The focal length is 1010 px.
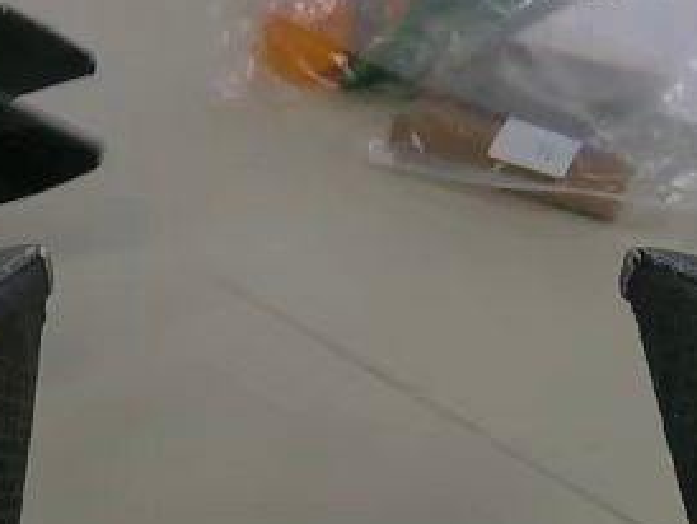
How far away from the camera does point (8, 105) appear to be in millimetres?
243

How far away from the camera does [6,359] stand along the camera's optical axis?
82 millimetres

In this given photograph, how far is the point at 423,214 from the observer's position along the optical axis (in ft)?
1.54

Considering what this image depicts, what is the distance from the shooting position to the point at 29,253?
9.3 centimetres

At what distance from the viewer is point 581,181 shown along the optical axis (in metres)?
0.50

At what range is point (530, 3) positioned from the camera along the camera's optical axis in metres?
0.53

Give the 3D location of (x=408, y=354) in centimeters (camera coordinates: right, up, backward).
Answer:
(2.0, -3.3, -36.5)

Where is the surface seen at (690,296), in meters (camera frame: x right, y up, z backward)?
(0.030, -0.003, -0.095)

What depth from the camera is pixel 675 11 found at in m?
0.49

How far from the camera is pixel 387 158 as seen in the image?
0.51 m

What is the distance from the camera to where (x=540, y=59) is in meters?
0.52
